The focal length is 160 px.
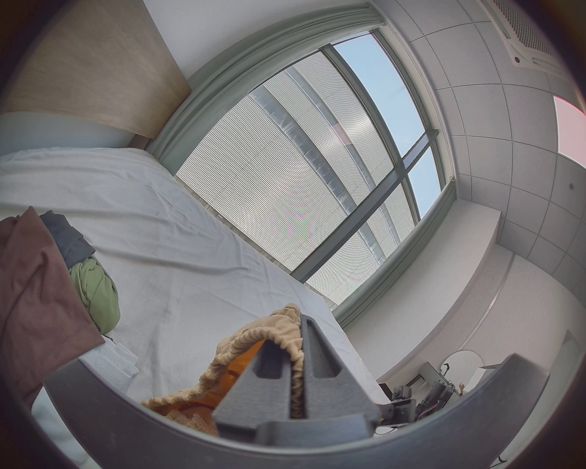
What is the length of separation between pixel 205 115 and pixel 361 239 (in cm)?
170.3

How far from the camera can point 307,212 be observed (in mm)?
1395

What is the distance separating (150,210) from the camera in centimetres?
45.3

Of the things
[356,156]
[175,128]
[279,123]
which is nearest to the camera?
[175,128]

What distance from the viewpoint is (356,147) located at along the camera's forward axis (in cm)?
131.3

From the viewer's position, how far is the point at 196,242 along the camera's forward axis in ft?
1.92

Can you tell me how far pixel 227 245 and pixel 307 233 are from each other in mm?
821

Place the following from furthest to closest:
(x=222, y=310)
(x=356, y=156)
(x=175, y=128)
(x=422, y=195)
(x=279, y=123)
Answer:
(x=422, y=195) → (x=356, y=156) → (x=279, y=123) → (x=175, y=128) → (x=222, y=310)

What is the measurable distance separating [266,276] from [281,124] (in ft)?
3.58

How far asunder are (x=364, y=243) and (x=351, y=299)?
68.1 centimetres

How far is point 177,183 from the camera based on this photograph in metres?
0.84

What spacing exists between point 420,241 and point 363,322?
1.31 meters

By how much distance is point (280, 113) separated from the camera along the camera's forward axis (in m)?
1.01

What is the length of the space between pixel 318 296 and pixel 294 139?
1.45 m

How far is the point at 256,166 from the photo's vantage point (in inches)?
43.61

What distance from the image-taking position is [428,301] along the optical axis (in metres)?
1.43

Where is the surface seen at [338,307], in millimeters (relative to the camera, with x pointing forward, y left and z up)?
(1764, -547, -879)

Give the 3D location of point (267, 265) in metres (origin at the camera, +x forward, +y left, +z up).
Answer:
(1.086, 0.177, -0.217)

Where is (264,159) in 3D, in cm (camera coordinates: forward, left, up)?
(110.9, 21.3, 55.9)

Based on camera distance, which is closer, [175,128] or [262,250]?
[175,128]

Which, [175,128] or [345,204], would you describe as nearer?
[175,128]

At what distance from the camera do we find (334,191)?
55.30 inches

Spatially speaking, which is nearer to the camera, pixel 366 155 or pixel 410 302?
pixel 366 155
